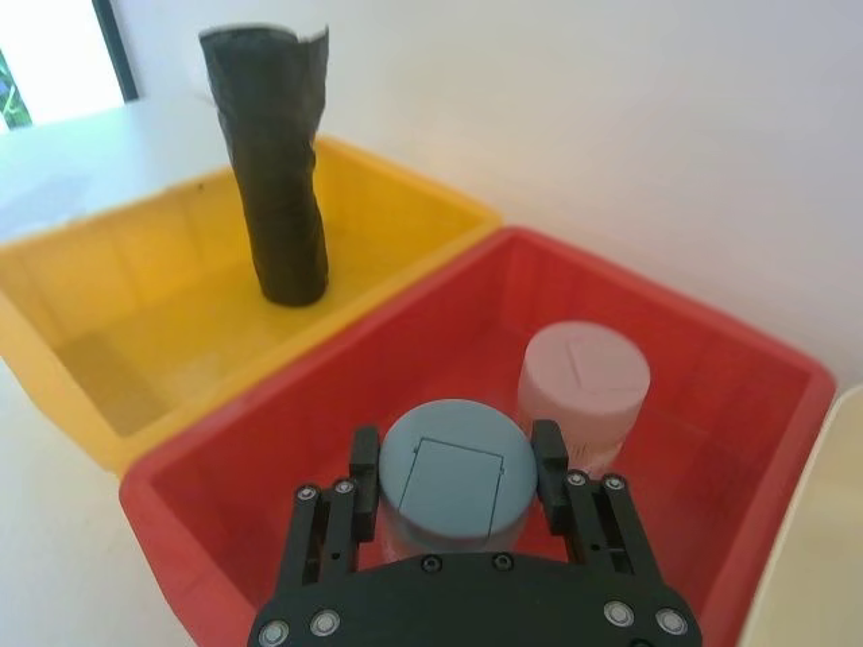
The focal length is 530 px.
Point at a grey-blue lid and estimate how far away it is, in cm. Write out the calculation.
Pixel: (456, 472)
Edge pixels: (380, 470), (536, 470)
Apparent span = 536 - 380 = 156 px
Physical span ≈ 4.3 cm
Distance from the camera = focal length × physical span / apparent span = 530 × 4.3 / 156 = 14.6 cm
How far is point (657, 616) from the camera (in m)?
0.098
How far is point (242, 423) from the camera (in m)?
0.205
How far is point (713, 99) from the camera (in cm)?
24.8
